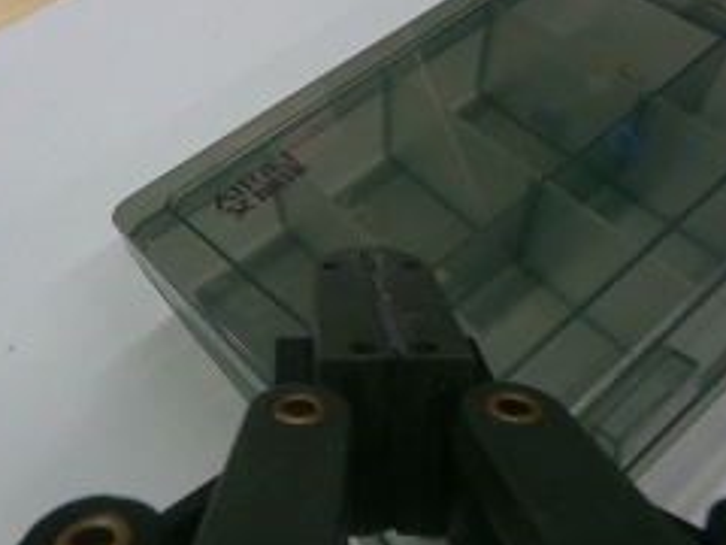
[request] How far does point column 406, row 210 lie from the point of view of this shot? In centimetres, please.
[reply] 23.2 centimetres
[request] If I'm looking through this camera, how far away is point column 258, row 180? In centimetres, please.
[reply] 20.1 centimetres
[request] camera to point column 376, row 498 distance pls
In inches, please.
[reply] 3.2 inches
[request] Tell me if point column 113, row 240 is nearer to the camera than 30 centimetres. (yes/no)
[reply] yes
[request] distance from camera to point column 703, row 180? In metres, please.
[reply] 0.202 metres
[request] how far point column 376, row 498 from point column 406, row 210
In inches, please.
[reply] 6.3 inches
